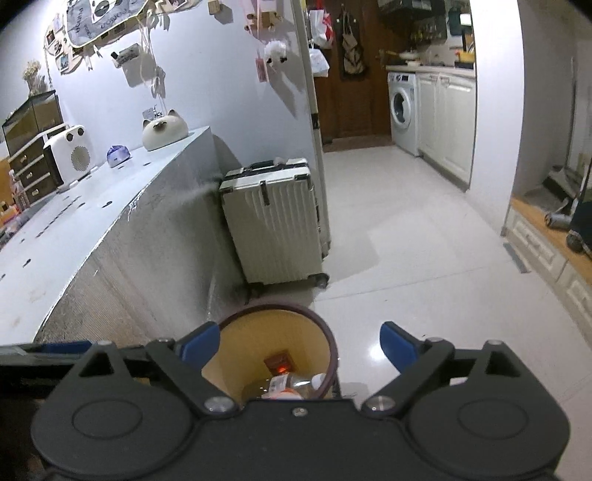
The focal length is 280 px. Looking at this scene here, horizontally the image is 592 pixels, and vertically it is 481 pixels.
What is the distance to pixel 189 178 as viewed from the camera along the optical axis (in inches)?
28.17

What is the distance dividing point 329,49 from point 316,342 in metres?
3.051

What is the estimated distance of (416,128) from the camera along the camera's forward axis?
218.7 centimetres

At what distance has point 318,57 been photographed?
6.810 ft

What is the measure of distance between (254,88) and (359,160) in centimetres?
170.9

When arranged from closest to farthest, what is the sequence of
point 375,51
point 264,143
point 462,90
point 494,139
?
1. point 264,143
2. point 494,139
3. point 462,90
4. point 375,51

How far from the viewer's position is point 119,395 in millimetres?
50

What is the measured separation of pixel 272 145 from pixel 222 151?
8.49 inches

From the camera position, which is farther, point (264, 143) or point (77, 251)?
point (264, 143)

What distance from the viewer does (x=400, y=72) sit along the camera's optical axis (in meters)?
2.148

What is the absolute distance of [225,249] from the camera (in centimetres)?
100.2

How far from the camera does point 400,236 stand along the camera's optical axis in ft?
4.795

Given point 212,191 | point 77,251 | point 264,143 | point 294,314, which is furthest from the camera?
point 264,143

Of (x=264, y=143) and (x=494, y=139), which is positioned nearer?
(x=264, y=143)

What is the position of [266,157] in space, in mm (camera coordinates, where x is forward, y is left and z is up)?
(1103, 153, 420)

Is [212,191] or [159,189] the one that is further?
[212,191]

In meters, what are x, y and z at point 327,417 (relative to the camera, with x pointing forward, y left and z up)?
(0.052, -0.005, -0.034)

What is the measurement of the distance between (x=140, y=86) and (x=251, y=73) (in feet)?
1.582

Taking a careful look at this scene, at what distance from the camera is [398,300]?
43.87 inches

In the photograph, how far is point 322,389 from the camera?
0.366 meters

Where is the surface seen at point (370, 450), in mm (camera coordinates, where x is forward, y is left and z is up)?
(41, -13, -36)

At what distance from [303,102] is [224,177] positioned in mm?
459

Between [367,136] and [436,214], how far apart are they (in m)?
1.824
